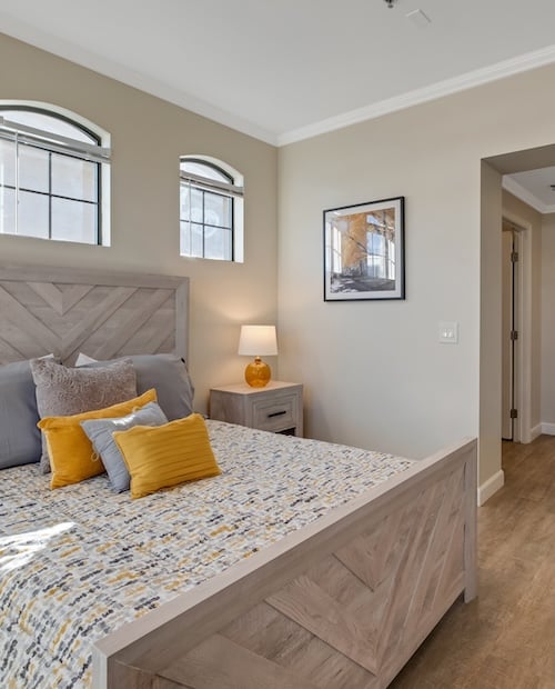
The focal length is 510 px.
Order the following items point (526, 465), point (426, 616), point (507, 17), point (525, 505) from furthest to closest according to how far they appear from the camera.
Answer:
1. point (526, 465)
2. point (525, 505)
3. point (507, 17)
4. point (426, 616)

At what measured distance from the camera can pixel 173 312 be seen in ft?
11.4

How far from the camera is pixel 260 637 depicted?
1.13m

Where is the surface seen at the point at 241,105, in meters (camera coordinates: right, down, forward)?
(-0.27, -1.76, 3.72)

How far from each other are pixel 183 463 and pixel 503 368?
13.8 feet

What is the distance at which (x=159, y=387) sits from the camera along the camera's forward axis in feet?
8.85

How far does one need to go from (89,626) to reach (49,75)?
9.63 feet

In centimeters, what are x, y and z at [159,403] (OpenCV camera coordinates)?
(-62, 31, 265)

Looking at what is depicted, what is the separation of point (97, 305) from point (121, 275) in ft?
0.84

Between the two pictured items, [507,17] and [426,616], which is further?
[507,17]

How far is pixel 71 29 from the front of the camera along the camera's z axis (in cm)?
278

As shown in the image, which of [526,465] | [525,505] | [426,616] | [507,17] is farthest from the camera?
[526,465]

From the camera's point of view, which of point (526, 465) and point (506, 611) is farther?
point (526, 465)

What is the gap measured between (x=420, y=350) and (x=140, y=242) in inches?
81.3

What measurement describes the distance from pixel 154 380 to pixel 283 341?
73.1 inches

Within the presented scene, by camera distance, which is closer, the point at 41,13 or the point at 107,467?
the point at 107,467

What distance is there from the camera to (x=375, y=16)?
2.61m

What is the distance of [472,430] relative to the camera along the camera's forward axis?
336 centimetres

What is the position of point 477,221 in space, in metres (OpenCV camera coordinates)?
(1.31, -0.80, 3.30)

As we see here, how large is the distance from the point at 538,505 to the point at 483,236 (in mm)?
1838

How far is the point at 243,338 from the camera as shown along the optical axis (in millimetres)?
3885

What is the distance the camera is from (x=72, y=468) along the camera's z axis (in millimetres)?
2018

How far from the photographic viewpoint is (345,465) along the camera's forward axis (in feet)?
7.22
